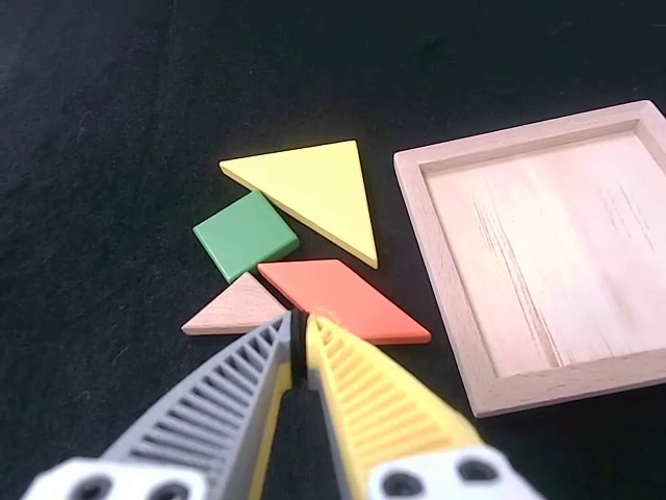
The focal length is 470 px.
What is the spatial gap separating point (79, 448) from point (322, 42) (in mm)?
237

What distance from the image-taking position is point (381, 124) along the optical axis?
0.773 ft

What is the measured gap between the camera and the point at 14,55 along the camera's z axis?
31.2cm

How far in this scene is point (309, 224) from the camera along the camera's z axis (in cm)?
20.5

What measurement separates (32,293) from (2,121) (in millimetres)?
132

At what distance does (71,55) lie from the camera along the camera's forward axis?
11.92 inches

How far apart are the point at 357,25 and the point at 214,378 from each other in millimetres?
243

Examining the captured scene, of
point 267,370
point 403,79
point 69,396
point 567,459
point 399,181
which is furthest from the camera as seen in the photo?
point 403,79

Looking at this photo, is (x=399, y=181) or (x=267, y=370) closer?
(x=267, y=370)

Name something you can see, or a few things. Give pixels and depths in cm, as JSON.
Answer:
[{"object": "small pink triangle", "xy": [233, 310], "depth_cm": 18.7}]

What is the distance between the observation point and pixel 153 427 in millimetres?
90

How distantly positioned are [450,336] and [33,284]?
0.180 metres

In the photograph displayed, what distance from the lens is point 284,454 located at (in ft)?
0.522

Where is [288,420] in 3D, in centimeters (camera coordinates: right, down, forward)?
(-1.5, 5.9, 16.4)

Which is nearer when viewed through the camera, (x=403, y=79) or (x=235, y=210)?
(x=235, y=210)

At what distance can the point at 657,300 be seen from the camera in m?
0.170

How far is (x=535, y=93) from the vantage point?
9.20 inches

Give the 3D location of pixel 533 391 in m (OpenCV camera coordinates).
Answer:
(0.067, 0.047, 0.157)
